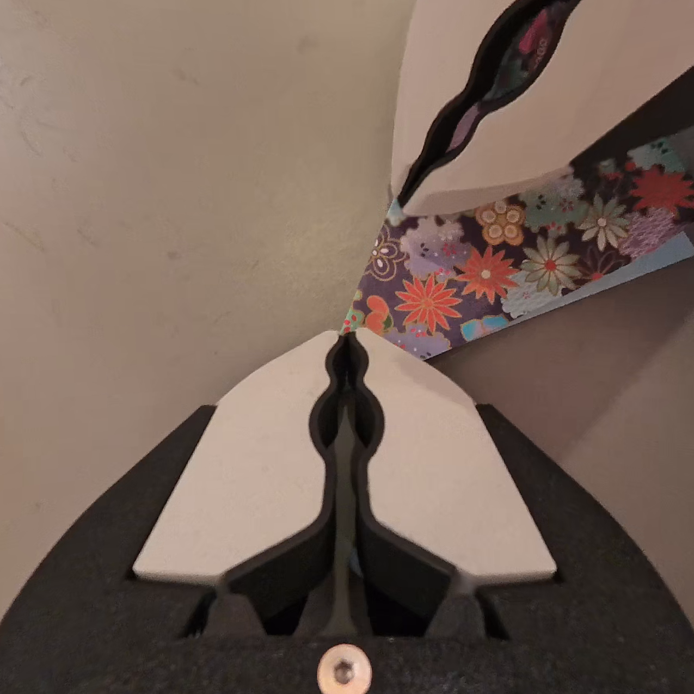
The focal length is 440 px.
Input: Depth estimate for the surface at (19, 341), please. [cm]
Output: 14.2 centimetres
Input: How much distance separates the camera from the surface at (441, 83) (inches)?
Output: 4.8 inches
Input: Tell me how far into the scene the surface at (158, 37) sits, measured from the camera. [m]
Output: 0.170 metres
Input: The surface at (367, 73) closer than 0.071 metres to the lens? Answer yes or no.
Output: No
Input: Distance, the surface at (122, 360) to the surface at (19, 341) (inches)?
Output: 1.3 inches
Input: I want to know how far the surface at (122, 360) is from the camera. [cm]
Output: 14.2 centimetres
